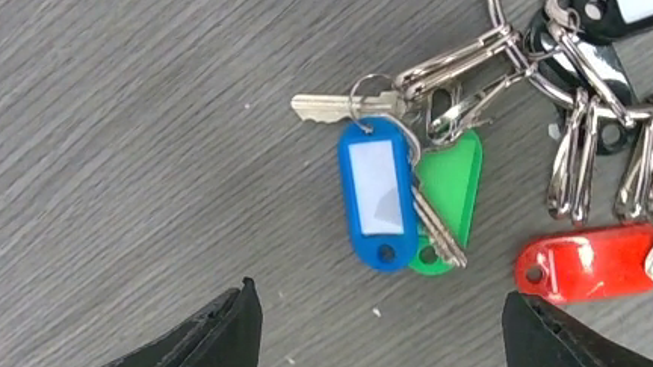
The red tag at pixel (594,263): which way does the blue tag at pixel (372,153) have to move to get there, right or left? right
The blue tag at pixel (372,153) doesn't move. Which direction in the frame, up or down, does the red tag at pixel (594,263) have to travel to reach it? up
Is the gripper opening of 1 cm too narrow to fit around the blue tag at pixel (372,153)? (yes/no) yes
Is the red tag at pixel (594,263) too wide to fit in the gripper, which opens to 4.8 cm? (yes/no) no
